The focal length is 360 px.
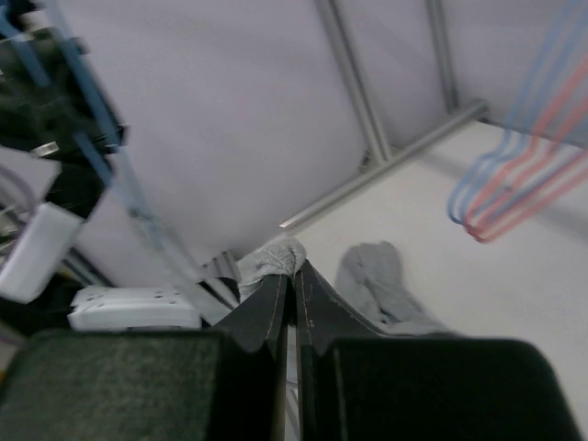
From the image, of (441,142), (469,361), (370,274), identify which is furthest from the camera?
(441,142)

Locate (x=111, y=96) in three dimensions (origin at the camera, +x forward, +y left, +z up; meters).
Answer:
(0.677, 0.349, 0.245)

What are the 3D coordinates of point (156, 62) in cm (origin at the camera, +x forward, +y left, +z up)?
(67.7, 26.3, 31.1)

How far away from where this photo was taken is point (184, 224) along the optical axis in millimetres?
852

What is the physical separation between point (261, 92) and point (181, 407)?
803 millimetres

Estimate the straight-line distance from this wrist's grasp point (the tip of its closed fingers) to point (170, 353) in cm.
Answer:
11.7

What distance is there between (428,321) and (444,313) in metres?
0.028

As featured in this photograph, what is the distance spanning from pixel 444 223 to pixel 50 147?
636mm

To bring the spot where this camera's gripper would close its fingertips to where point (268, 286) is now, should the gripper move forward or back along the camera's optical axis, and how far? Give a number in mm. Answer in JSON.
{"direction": "back", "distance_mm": 39}

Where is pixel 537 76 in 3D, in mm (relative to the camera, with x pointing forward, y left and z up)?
(724, -495, 303)

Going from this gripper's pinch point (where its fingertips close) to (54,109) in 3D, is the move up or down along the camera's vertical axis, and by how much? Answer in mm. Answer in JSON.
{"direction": "up", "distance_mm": 121}

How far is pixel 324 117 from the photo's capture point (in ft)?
2.782

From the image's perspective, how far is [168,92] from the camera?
709mm

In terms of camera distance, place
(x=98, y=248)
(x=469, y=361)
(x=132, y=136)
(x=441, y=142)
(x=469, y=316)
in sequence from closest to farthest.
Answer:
(x=469, y=361) → (x=469, y=316) → (x=132, y=136) → (x=98, y=248) → (x=441, y=142)

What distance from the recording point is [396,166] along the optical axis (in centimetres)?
88.3

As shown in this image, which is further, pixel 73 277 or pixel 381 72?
pixel 381 72

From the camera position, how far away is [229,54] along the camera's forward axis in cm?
71.5

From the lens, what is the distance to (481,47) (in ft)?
2.631

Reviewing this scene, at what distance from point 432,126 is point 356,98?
330 mm

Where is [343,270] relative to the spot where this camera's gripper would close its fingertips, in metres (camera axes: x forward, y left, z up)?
(0.557, -0.096, -0.071)

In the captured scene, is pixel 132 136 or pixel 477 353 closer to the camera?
pixel 477 353

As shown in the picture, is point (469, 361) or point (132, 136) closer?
point (469, 361)

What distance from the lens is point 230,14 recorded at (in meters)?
0.683

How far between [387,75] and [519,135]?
0.333m

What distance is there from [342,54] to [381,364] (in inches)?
30.60

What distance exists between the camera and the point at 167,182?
2.592 feet

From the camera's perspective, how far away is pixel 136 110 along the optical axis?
0.702m
